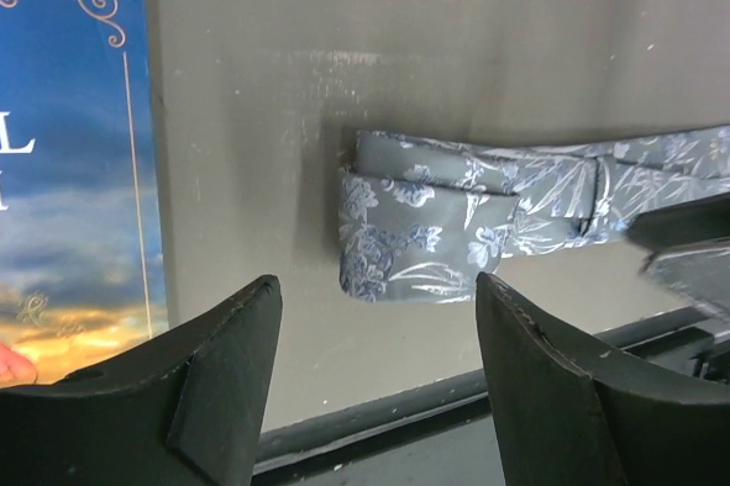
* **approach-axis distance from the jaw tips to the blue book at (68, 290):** 1 centimeter
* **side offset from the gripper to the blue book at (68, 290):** 11 centimeters left
